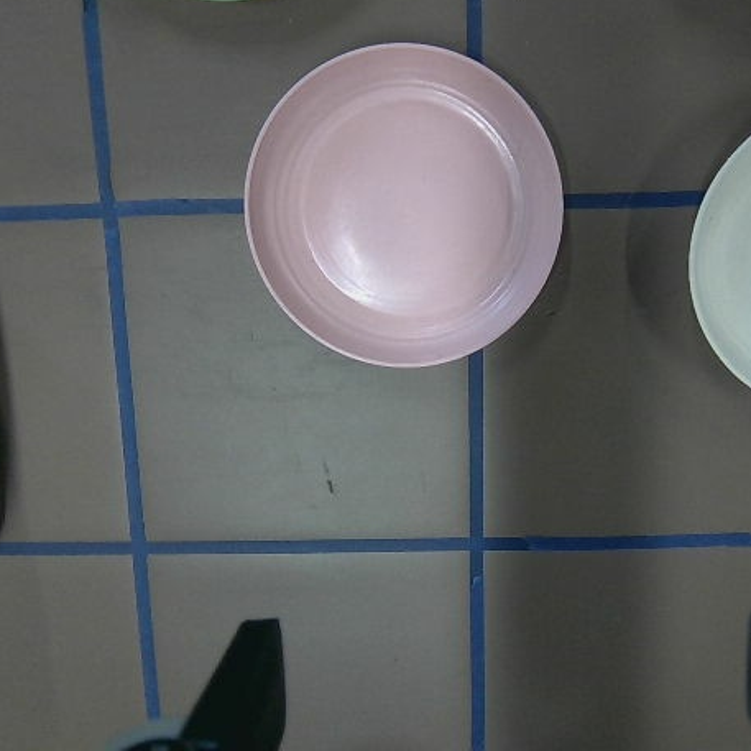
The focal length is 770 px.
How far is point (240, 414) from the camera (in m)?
0.539
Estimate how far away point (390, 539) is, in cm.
55.7
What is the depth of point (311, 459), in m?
0.545
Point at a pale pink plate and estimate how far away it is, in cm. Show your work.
Pixel: (401, 204)
Edge pixels: (404, 43), (404, 367)
Size in the image = 367 - 43 = 324 px
Real size ~ 20.6 cm
Depth = focal length * real size / size in the image = 770 * 20.6 / 324 = 49.0 cm
